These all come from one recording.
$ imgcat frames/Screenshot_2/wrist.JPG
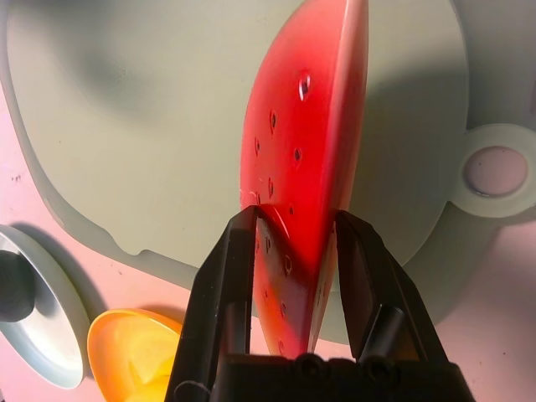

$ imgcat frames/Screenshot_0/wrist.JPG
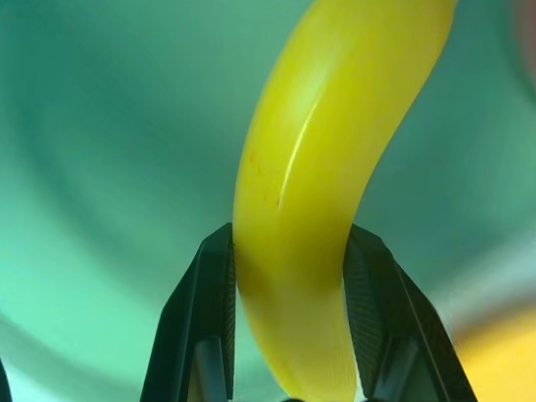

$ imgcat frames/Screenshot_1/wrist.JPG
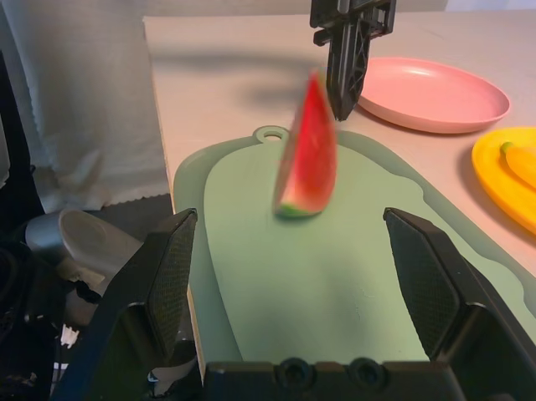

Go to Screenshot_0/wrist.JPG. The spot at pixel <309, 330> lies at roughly 12 cm from the camera.
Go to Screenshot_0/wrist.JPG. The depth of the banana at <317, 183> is 10 cm.
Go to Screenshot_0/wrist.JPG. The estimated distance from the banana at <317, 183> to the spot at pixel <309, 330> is 5 cm.
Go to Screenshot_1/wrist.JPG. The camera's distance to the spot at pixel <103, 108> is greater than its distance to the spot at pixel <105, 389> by 87 cm.
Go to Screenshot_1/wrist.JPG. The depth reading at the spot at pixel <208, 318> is 20 cm.
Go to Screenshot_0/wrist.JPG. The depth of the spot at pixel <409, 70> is 10 cm.
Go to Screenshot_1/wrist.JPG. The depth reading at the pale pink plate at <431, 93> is 42 cm.
